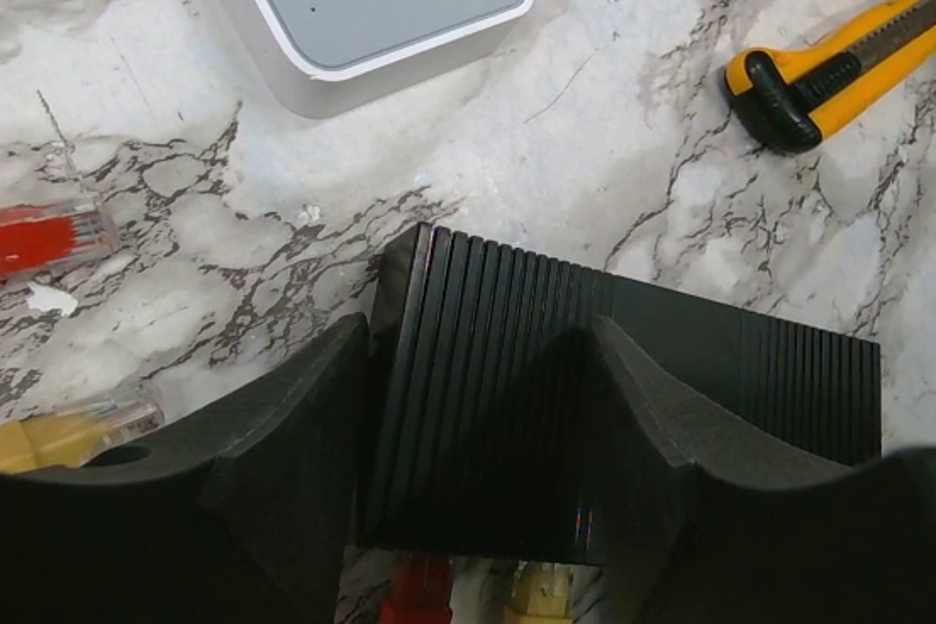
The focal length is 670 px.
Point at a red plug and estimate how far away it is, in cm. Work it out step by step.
Position in the image: (417, 614)
Edges: (384, 601), (448, 601)
Span in the image = 448 - 384 = 64 px
Real span ≈ 1.4 cm
Depth = focal length · real span / span in the image = 670 · 1.4 / 64 = 14.7 cm
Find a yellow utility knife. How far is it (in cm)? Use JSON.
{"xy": [794, 97], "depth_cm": 21.2}
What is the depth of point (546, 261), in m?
0.151
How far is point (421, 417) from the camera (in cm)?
13.4
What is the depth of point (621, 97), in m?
0.205
